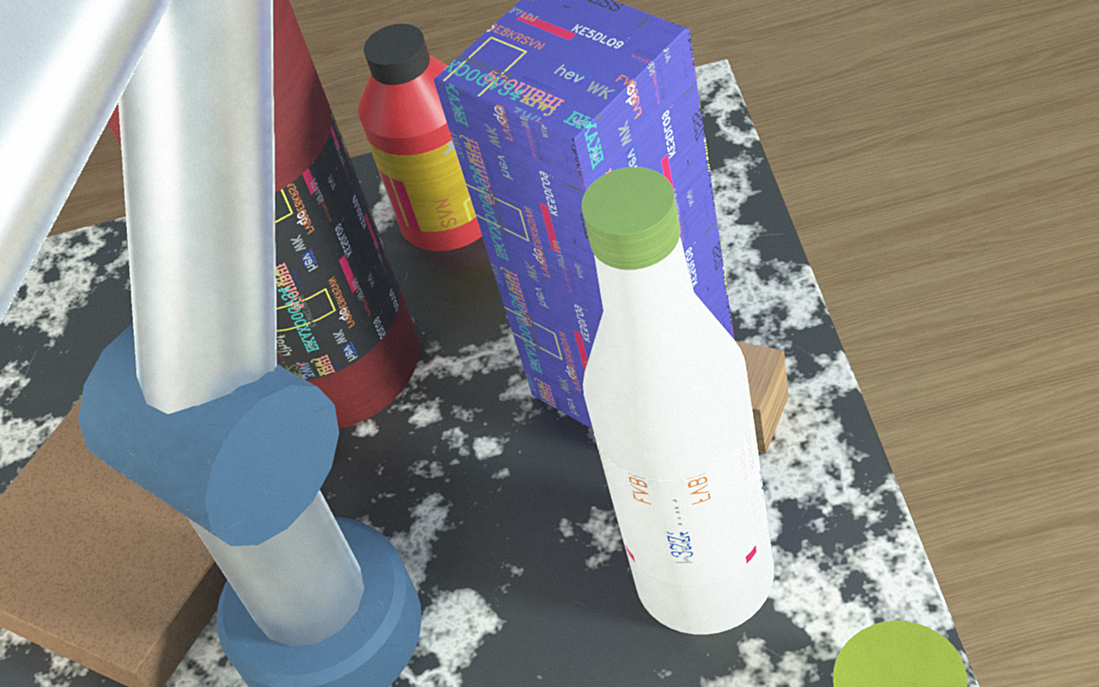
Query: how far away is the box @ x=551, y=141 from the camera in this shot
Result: 57.9 centimeters
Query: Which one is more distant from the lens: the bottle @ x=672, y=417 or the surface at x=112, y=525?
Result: the surface at x=112, y=525
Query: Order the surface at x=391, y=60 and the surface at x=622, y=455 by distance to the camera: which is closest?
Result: the surface at x=622, y=455
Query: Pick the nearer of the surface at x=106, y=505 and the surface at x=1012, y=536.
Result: the surface at x=106, y=505
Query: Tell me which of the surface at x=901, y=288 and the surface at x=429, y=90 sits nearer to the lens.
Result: the surface at x=429, y=90
